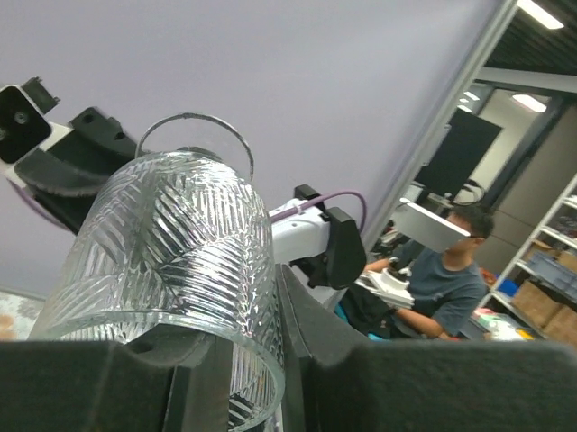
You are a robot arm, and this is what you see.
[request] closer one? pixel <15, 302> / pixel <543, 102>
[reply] pixel <15, 302>
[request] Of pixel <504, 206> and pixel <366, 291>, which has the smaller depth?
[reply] pixel <366, 291>
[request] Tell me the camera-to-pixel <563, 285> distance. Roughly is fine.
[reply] around 3.44 m
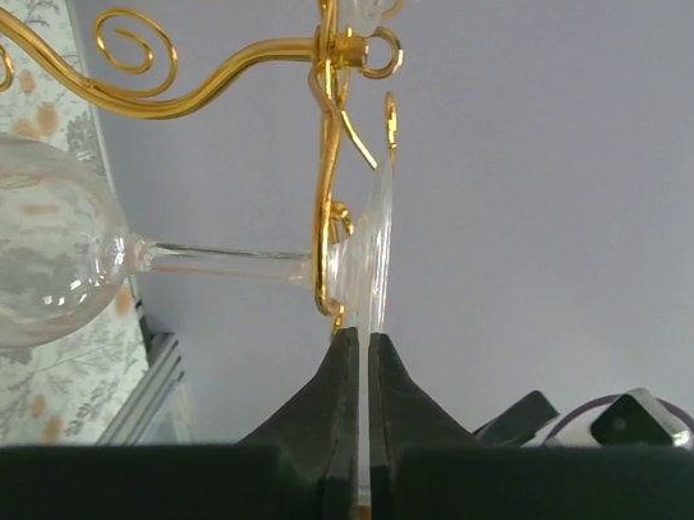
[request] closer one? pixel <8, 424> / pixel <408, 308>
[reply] pixel <8, 424>
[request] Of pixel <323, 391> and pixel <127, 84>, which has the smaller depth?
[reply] pixel <323, 391>
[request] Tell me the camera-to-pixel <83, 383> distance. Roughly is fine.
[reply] around 0.61 m
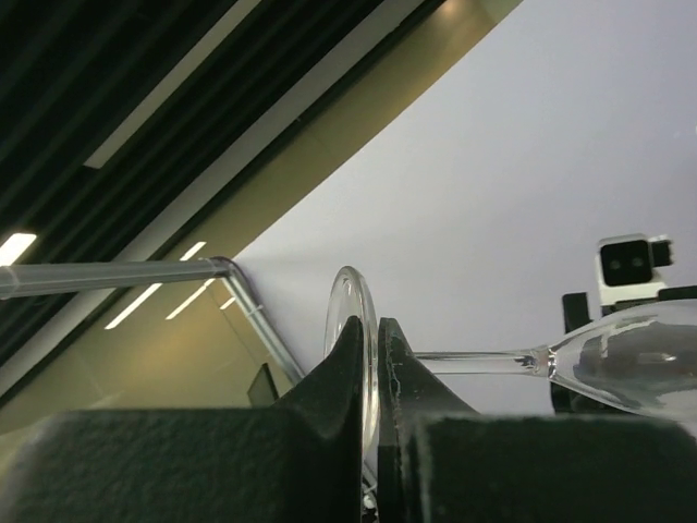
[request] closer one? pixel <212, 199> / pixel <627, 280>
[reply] pixel <627, 280>
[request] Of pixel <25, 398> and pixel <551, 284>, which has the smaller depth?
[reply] pixel <551, 284>
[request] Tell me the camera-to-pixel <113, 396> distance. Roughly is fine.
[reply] around 3.09 m
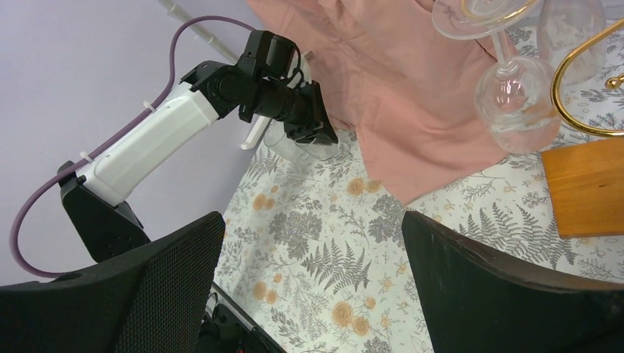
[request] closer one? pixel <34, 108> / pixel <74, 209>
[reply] pixel <74, 209>
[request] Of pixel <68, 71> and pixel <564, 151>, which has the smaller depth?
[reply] pixel <564, 151>
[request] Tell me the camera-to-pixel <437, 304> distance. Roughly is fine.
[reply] around 0.11 m
